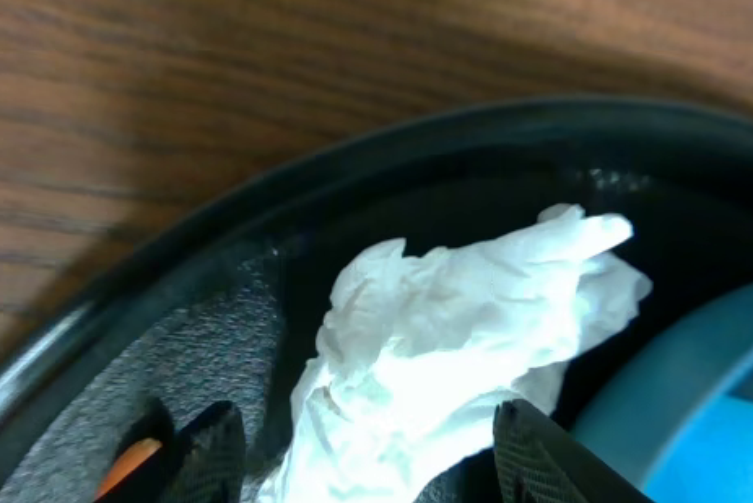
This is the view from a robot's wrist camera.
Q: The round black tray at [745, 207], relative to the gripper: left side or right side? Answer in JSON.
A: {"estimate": "right"}
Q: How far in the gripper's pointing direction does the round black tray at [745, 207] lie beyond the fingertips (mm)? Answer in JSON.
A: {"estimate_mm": 66}
